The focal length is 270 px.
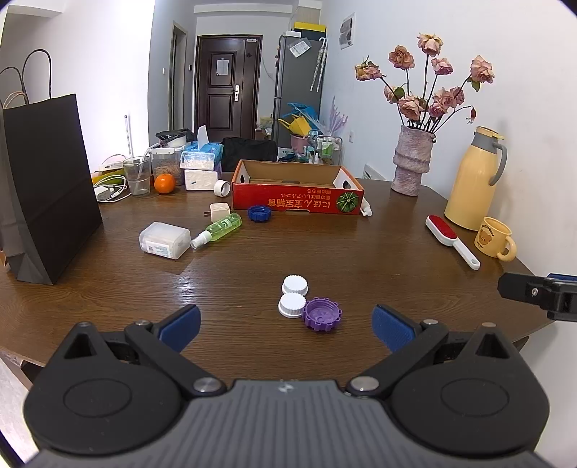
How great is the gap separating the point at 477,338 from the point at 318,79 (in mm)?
3424

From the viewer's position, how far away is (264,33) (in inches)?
145.46

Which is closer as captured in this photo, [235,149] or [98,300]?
[98,300]

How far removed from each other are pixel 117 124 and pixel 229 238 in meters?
2.83

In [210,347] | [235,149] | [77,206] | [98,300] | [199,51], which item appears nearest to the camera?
[210,347]

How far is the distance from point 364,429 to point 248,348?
30.1 centimetres

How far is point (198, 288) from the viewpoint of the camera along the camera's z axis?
1.334ft

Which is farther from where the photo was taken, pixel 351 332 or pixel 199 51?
pixel 199 51

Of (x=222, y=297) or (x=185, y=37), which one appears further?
(x=185, y=37)

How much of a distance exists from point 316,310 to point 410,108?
0.59 meters

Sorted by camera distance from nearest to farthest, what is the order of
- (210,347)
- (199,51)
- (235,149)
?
1. (210,347)
2. (235,149)
3. (199,51)

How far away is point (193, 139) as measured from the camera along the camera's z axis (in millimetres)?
779

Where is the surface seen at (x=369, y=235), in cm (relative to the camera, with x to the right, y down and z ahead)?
(18.6, -0.9, 59.5)

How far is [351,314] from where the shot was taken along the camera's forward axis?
38.6 cm

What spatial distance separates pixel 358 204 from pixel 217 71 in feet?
15.28

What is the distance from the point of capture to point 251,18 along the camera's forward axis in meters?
3.50

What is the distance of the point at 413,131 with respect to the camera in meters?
0.76

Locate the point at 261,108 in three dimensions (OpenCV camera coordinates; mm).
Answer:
(-462, -2387, 4481)

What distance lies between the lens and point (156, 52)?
7.298 feet

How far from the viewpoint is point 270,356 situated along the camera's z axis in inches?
12.25

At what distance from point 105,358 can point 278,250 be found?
45.9 centimetres

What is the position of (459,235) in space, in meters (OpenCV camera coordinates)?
(0.485, -0.012, 0.649)

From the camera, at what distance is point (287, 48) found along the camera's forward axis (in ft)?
8.51
